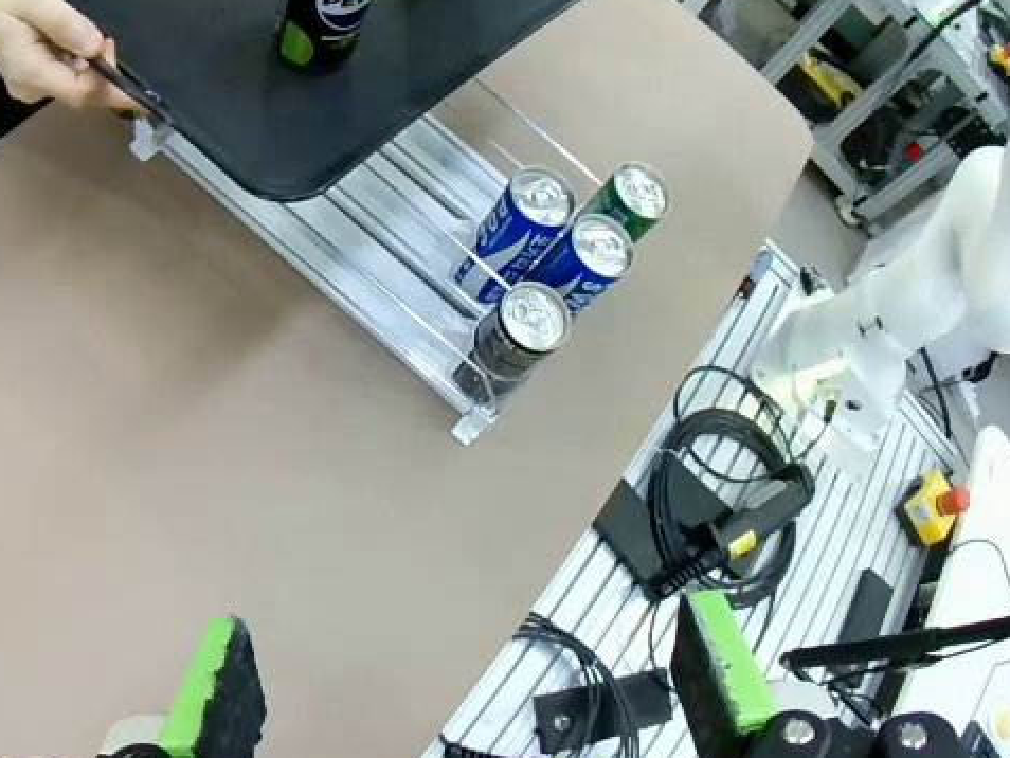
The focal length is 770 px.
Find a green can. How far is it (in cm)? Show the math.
Location: (634, 195)
Edges: (607, 183), (655, 224)
Apparent size = √((655 - 607)² + (224 - 183)²) = 63 px
True size ≈ 4.9 cm
Distance from the camera = focal length × true size / apparent size = 770 × 4.9 / 63 = 59.9 cm
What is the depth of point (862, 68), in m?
2.18
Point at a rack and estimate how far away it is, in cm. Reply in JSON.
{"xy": [380, 242], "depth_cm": 64.1}
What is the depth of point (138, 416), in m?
0.54
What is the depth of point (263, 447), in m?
0.56
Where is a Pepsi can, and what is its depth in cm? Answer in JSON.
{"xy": [534, 206], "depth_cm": 53.0}
